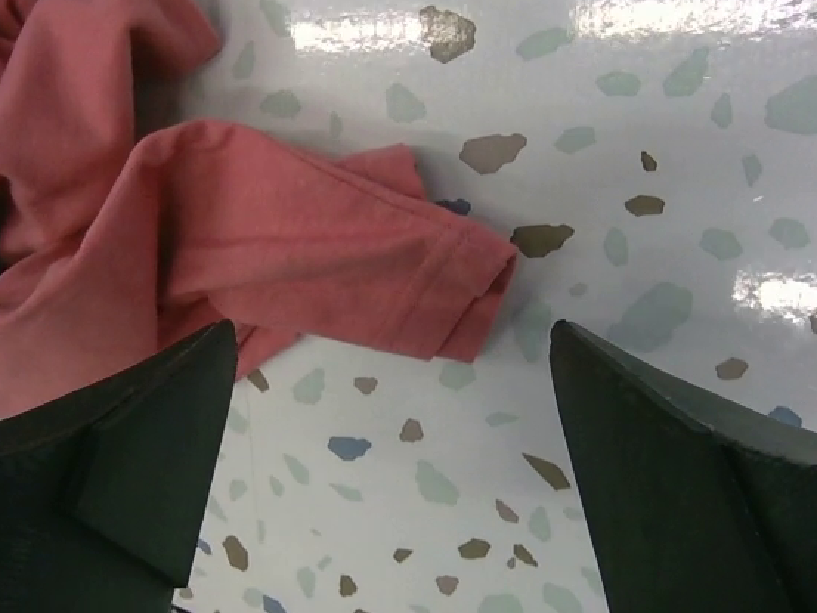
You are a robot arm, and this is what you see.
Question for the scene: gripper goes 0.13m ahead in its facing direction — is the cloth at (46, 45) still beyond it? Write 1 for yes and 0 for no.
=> 0
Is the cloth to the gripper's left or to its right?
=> left
